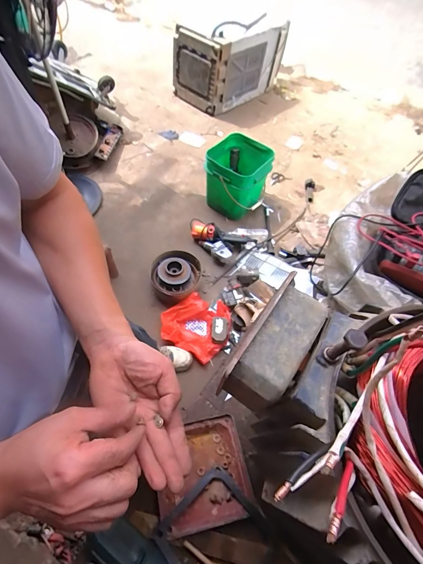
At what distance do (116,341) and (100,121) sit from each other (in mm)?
2316

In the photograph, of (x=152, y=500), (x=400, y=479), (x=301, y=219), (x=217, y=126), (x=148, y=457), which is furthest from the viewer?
(x=217, y=126)

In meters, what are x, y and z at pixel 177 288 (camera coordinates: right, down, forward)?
(-0.167, 0.030, 1.437)

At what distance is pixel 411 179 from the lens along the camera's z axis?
0.55m

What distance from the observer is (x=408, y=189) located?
54.7 cm

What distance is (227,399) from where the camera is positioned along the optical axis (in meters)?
0.48

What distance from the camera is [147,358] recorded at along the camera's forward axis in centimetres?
33.0

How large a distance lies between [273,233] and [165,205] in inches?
26.36

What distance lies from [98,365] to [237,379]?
166 mm

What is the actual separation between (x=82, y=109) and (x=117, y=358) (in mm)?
2204

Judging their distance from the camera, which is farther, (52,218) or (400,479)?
(52,218)

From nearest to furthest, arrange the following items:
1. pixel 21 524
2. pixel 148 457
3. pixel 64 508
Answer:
pixel 64 508, pixel 148 457, pixel 21 524

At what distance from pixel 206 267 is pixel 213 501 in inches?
49.07

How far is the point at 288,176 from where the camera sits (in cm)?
225.5

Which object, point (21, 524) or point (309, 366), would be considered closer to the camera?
point (309, 366)

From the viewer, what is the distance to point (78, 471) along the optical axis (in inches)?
8.95

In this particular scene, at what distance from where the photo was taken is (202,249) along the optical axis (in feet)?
5.45

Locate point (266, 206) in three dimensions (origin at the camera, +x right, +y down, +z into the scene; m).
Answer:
(0.327, -0.455, 1.826)

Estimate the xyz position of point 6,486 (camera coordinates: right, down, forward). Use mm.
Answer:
(-168, 166, 234)

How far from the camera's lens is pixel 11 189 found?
0.823 feet

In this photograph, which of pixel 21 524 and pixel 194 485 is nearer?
pixel 194 485

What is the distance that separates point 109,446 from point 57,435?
45 mm

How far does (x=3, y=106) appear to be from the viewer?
24.9cm
